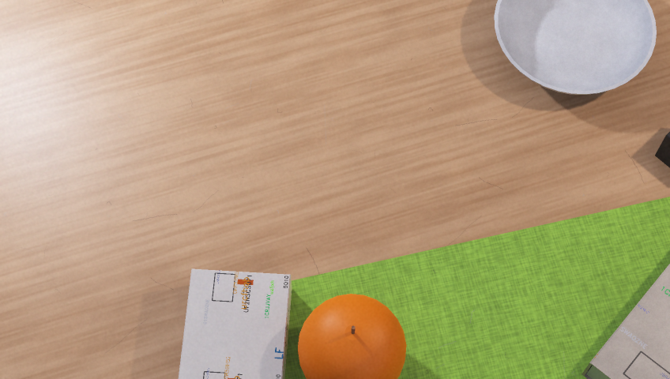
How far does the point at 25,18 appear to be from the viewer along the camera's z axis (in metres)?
0.972

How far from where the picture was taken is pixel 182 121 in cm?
93.1

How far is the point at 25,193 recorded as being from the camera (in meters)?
0.903

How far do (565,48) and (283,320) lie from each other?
1.094 feet

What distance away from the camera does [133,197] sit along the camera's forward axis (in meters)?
0.902

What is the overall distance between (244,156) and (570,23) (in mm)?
293

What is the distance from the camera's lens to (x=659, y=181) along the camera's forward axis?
910 millimetres

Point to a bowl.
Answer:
(577, 41)

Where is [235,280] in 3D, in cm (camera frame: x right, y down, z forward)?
(-7.2, 6.6, 84.0)

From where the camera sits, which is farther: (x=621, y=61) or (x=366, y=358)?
(x=621, y=61)

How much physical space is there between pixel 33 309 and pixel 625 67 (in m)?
0.498

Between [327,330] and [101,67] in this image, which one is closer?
[327,330]

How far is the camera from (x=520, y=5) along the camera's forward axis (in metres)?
0.966

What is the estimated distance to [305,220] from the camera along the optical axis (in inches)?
35.21

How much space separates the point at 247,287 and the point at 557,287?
0.756 ft

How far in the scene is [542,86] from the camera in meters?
0.919

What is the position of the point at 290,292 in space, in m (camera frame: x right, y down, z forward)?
(-0.032, 0.075, 0.849)
